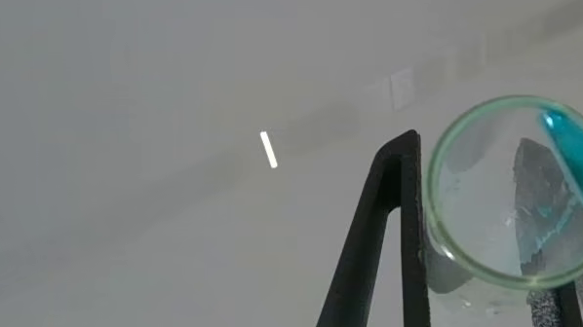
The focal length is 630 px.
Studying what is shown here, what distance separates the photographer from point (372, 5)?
0.377 meters

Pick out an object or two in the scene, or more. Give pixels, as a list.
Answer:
- tube (524, 189)

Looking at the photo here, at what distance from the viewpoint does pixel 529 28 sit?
0.356 meters

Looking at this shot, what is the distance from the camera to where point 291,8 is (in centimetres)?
39.1

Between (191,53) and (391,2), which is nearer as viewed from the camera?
(391,2)

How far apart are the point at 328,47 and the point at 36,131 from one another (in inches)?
8.19

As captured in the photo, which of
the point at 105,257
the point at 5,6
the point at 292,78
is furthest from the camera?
the point at 105,257

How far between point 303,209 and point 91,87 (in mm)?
158

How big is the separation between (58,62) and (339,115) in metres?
0.185

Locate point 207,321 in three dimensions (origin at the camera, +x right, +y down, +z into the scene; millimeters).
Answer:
(-59, 117, 481)

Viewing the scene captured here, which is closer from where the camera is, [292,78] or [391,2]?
[391,2]

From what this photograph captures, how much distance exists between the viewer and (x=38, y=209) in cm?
48.2

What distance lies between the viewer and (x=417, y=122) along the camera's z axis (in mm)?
392

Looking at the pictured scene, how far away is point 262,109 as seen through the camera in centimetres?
41.6

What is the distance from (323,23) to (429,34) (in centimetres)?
6.5

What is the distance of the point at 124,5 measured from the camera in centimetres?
41.6

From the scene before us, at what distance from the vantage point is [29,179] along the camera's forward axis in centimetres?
47.6

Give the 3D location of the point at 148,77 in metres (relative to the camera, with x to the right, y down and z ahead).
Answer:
(-0.088, -0.055, 0.428)
